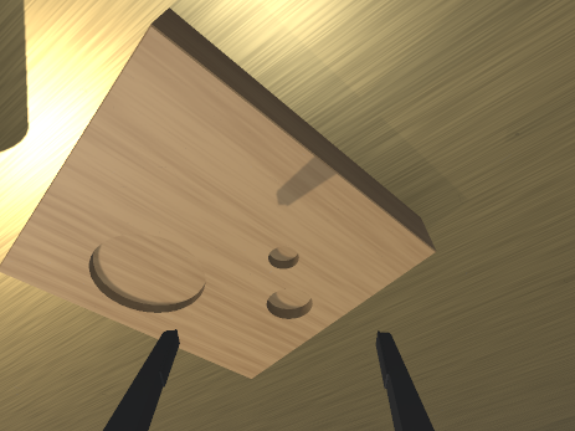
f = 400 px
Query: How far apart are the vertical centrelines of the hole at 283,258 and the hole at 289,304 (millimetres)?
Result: 31
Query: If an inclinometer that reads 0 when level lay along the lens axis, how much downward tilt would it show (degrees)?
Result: 52
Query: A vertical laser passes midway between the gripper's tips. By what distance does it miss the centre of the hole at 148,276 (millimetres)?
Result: 62
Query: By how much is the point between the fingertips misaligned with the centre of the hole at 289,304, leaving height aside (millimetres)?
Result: 42
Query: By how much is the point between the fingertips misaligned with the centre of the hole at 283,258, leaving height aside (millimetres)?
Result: 11
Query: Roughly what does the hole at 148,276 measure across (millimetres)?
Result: 50
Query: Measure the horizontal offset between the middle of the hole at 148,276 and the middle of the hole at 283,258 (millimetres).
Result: 61
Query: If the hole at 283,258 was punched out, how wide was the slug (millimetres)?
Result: 14
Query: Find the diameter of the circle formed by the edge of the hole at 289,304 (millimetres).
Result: 22
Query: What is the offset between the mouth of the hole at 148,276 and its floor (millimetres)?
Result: 5
